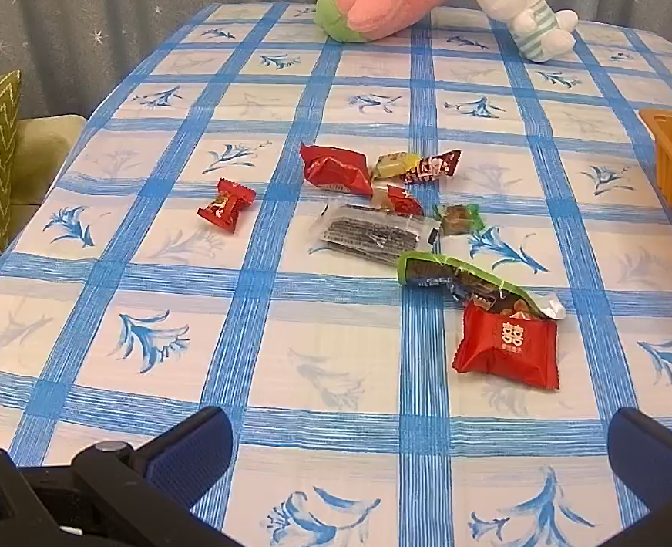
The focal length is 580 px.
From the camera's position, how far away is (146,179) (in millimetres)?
489

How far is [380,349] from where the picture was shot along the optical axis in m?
0.346

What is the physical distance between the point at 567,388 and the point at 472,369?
6.1 centimetres

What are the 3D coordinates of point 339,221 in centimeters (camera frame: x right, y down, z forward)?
(0.2, -3.7, 40.9)

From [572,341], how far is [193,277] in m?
0.259

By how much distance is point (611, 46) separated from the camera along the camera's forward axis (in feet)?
2.420

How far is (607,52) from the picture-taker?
71.7 cm

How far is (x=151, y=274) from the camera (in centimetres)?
40.1

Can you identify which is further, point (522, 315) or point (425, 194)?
point (425, 194)

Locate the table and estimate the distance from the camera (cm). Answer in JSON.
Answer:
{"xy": [321, 393], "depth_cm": 32.4}

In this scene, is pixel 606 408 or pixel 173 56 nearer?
pixel 606 408

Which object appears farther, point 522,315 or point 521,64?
point 521,64

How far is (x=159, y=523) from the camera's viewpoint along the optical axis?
0.239ft

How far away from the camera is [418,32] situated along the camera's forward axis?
74.4cm

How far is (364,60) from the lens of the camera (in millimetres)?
664

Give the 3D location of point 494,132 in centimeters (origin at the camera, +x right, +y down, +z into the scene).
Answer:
(15.2, -13.8, 53.5)

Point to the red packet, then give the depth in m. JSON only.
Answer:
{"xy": [507, 346], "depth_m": 0.314}

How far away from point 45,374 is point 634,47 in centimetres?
85.2

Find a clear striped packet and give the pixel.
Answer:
[373,234]

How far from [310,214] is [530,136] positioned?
0.239m
